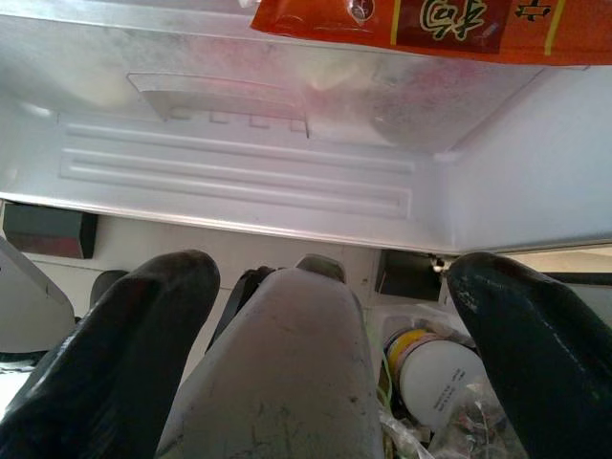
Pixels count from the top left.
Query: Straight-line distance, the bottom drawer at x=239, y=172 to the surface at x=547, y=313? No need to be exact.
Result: 44cm
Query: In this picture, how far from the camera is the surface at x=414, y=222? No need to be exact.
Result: 48cm
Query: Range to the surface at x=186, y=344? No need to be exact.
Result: 9cm
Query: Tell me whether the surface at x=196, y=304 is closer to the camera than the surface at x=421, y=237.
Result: yes
